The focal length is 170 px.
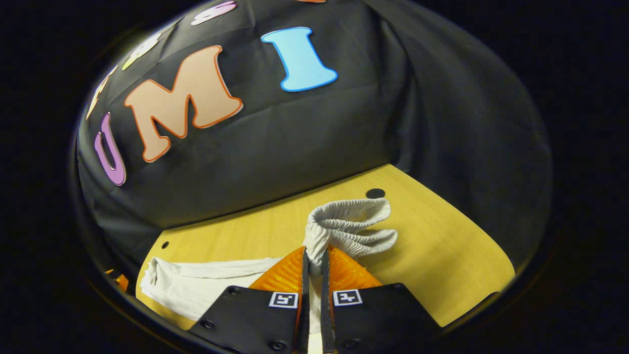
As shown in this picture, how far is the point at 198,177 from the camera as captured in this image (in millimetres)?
379

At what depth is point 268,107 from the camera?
13.60 inches

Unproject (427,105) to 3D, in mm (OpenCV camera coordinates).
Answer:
(387, -279, 406)

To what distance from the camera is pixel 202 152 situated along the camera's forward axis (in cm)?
35.8

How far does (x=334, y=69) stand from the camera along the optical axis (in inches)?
13.21

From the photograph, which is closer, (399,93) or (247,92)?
(247,92)

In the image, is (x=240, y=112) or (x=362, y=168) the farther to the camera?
(x=362, y=168)

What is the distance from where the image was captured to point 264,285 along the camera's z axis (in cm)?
6.7

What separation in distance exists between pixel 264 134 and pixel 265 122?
0.112 ft

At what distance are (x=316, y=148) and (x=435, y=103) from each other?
47.0 cm

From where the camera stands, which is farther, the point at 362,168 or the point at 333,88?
the point at 362,168

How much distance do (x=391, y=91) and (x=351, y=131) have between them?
228 mm

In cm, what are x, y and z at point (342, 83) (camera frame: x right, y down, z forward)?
(7.5, -27.7, 35.6)

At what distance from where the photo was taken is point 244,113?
13.40 inches

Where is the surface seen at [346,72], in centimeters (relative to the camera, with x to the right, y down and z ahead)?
(8.6, -31.7, 34.6)

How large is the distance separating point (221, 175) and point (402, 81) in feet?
2.139

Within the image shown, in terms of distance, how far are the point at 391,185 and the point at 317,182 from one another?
19.1 cm

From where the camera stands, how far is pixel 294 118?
369mm

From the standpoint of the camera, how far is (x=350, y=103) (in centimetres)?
38.1

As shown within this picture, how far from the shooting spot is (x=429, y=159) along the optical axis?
1.394 ft

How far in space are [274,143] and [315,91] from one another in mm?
179
